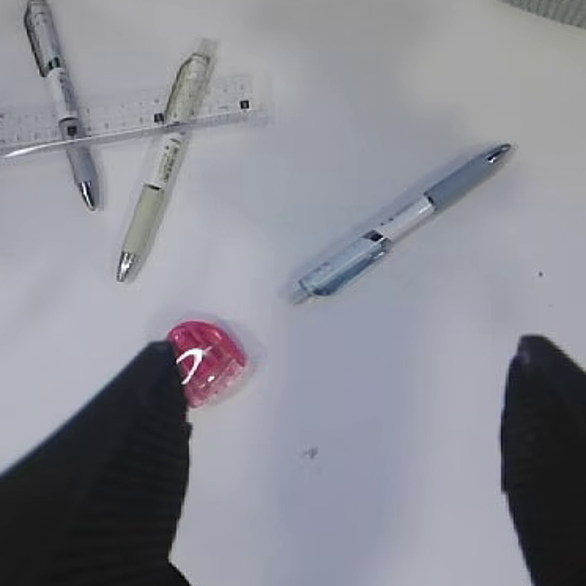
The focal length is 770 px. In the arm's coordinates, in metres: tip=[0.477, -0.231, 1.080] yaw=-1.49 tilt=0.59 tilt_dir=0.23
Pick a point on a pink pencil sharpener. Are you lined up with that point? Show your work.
Pink pencil sharpener: at (205, 361)
Going straight down, the gripper lands at: (381, 332)
Offset right in the picture ≈ -0.090 m
Offset up in the picture ≈ -0.014 m
Picture right, in the arm's axes = (cos(yaw), sin(yaw)) = (cos(-1.49), sin(-1.49)) = (0.081, -0.997)
Picture up, in the arm's axes = (-sin(yaw), cos(yaw)) = (0.997, 0.081)
Move = offset right × picture right + offset up × picture up = -0.090 × (0.081, -0.997) + (-0.014) × (0.997, 0.081) = (-0.021, 0.089) m
Goal = tip + move = (0.477, -0.231) + (-0.021, 0.089) = (0.456, -0.142) m
Length of the move = √((-0.021)² + 0.089²) = 0.091 m
Lined up (within 0.02 m)? 0.091 ≥ 0.02, so no
